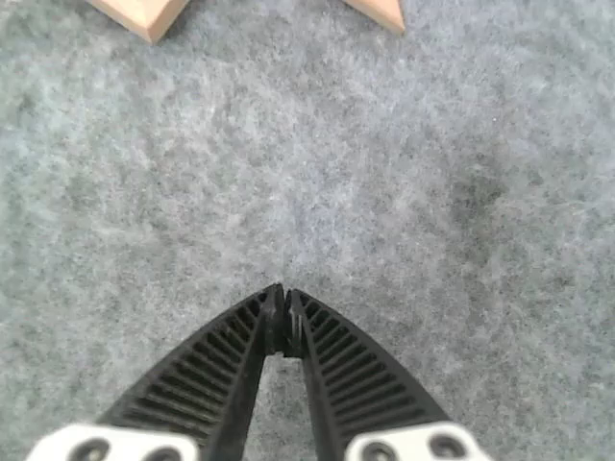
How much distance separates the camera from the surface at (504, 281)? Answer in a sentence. The distance between the lens and the surface at (504, 281) is 0.146 m.
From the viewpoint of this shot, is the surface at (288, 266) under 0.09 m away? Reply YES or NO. NO
